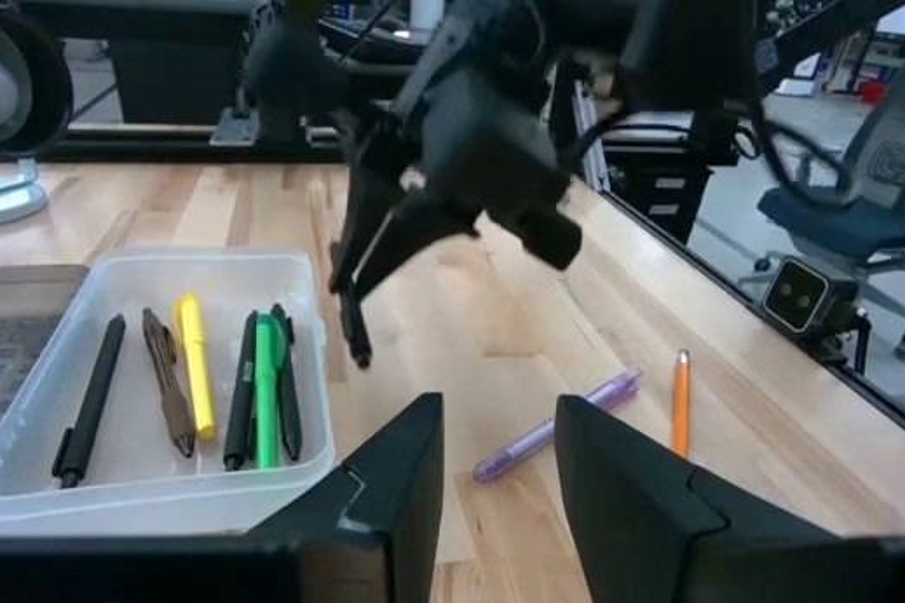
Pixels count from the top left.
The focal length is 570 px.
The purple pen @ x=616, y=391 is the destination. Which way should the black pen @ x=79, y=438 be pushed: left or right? right
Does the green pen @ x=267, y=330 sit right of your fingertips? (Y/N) N
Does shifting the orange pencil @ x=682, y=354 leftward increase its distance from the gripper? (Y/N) N
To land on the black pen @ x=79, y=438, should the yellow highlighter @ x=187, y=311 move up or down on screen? down
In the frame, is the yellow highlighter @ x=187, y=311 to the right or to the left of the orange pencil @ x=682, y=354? left
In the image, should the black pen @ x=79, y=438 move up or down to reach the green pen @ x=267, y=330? up
